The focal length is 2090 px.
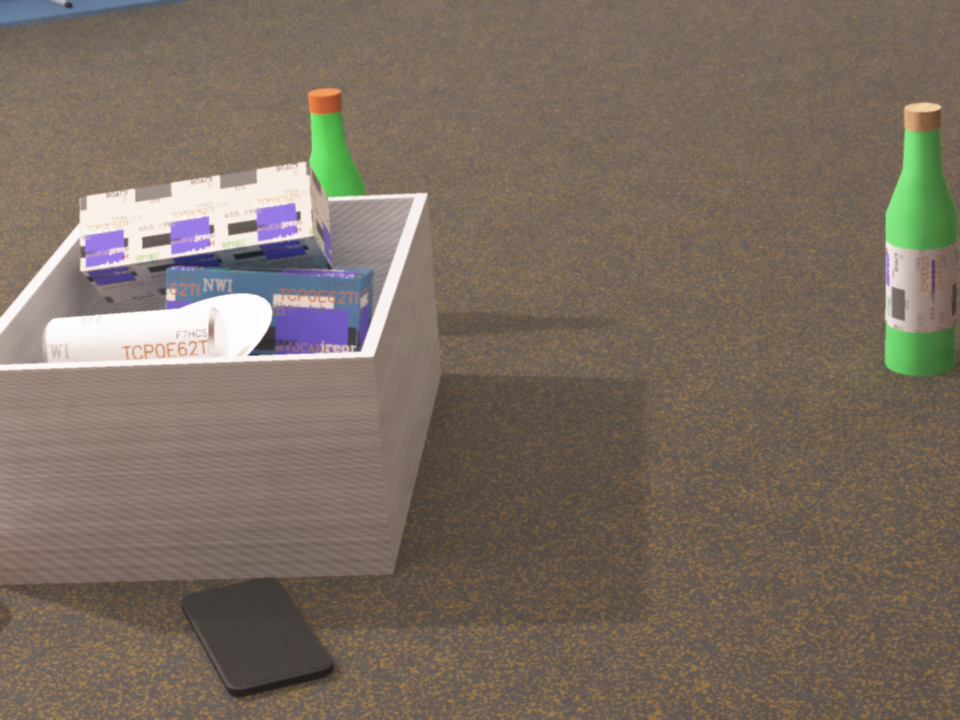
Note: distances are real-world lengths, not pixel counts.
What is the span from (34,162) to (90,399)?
127.1 centimetres

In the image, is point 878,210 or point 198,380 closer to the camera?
point 198,380

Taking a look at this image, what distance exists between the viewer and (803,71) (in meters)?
2.883

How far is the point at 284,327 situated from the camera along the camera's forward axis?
67.59 inches

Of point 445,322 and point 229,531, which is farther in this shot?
point 445,322

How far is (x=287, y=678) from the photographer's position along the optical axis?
54.24 inches

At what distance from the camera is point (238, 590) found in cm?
149.9

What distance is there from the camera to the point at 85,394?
58.69 inches

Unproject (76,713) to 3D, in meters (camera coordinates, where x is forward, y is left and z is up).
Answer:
(1.366, 0.263, -0.231)

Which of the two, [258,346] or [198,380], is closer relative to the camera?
[198,380]

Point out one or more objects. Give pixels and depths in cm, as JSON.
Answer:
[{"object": "phone", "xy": [256, 637], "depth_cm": 143.0}, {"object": "box", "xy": [204, 228], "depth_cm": 173.3}]

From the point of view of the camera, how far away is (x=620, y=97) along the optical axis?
9.230ft

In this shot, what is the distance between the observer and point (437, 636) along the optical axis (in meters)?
1.432

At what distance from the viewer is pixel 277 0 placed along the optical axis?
361.6 cm

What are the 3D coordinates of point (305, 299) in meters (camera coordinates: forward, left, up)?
(1.713, 0.143, 0.049)

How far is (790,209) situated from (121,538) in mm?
1015

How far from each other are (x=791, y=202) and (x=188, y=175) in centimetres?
75.7

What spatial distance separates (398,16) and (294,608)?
208.5cm
